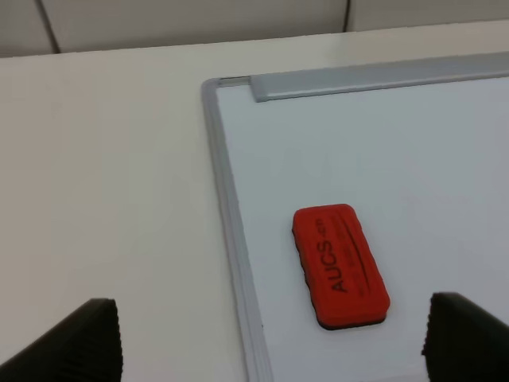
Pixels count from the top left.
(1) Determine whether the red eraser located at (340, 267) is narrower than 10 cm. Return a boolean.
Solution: true
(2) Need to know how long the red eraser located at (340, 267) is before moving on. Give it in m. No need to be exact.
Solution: 0.11 m
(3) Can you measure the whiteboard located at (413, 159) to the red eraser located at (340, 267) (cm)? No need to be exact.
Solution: 17 cm
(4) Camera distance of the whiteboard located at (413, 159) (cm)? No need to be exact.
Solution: 50 cm
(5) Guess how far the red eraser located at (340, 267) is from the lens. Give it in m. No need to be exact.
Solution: 0.40 m
